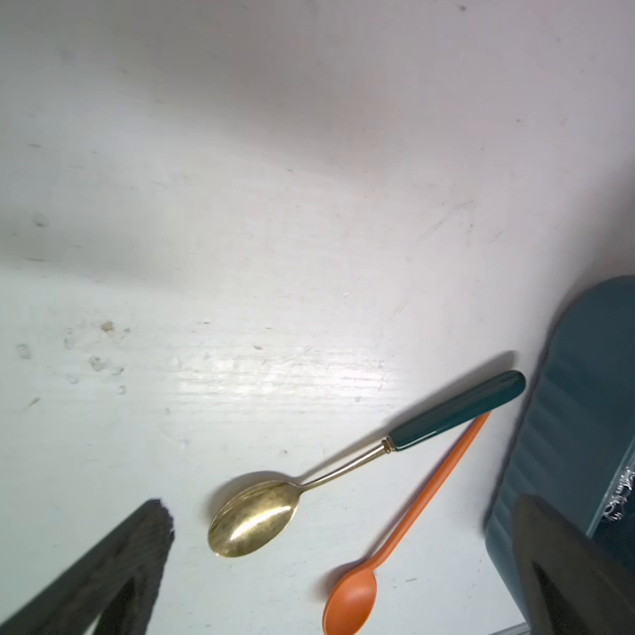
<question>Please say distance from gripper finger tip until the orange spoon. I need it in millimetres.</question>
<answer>200 mm</answer>
